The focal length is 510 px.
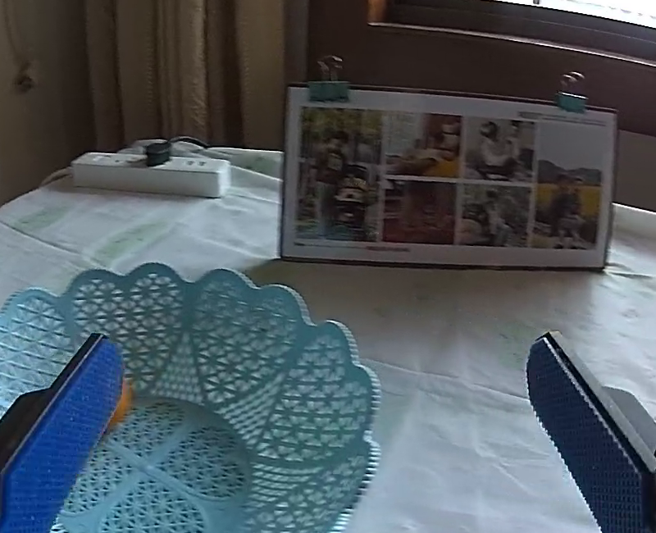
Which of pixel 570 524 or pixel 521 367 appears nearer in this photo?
pixel 570 524

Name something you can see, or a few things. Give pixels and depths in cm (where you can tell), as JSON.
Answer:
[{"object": "white power strip", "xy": [151, 172], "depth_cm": 51.6}, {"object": "pale blue lattice basket", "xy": [243, 358], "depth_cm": 27.5}, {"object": "clipped photo board", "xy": [450, 176], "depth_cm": 39.9}, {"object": "orange fruit", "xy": [121, 403]}]

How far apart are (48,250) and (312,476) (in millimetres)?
326

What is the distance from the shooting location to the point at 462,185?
400mm

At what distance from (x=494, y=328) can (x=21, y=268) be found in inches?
14.88

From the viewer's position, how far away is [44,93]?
0.757 m

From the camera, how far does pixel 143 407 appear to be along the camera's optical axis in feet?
0.848

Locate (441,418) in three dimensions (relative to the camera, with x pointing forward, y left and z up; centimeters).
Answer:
(26.9, -6.3, -8.6)

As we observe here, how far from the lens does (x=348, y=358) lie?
232 mm

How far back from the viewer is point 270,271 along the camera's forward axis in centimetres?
40.1

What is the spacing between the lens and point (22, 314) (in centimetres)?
24.7

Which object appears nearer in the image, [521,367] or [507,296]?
[521,367]

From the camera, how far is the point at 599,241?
407mm

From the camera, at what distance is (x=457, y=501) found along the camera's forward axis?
22.0cm

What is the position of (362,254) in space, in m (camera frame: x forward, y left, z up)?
(0.414, -0.028, 0.010)

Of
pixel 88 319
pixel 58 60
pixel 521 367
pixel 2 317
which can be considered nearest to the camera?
pixel 2 317

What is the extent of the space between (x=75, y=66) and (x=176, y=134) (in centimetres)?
25.4

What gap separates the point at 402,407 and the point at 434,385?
1.12 inches
